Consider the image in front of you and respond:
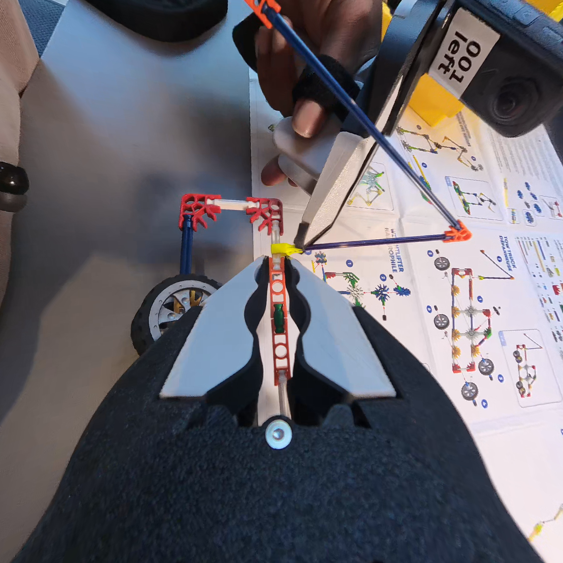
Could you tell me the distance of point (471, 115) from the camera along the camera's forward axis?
312 millimetres

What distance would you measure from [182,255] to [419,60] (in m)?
0.170

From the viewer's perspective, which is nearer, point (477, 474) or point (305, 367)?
point (477, 474)

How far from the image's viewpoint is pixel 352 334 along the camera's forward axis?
8.2 cm

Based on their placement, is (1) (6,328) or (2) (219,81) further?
(2) (219,81)

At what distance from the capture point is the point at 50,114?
173 mm

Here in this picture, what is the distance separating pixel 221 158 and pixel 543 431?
1.177ft

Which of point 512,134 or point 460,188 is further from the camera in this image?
point 460,188

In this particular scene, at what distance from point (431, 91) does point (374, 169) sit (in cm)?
11.0

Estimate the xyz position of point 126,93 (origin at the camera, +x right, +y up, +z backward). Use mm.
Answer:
(-127, 154, -194)

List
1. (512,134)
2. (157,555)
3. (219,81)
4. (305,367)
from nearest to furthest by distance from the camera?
(157,555) → (305,367) → (512,134) → (219,81)

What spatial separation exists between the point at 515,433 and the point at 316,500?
0.255m

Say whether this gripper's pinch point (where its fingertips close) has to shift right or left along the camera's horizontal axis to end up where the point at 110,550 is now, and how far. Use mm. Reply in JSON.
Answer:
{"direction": "left", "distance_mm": 27}

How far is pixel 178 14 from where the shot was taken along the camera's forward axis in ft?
0.692

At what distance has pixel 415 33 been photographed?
0.109 meters

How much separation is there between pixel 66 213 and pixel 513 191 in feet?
1.470

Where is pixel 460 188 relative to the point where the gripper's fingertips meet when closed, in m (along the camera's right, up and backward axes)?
(0.201, 0.090, -0.112)

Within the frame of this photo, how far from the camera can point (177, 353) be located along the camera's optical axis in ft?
0.244

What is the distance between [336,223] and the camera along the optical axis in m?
0.211

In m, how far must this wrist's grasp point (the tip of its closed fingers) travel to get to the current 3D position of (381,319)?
0.103

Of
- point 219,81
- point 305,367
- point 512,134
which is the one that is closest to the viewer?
point 305,367

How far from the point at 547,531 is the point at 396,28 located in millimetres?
345

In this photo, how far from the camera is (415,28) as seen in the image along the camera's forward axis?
109 mm

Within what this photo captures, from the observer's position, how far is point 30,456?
0.395 ft

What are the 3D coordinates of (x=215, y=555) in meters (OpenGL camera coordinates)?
(-0.010, -0.043, -0.037)

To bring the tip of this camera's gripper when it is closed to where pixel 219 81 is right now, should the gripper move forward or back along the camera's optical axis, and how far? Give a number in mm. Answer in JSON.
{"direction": "forward", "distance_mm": 70}

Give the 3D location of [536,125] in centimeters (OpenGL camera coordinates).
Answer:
(15.2, 9.3, -14.1)
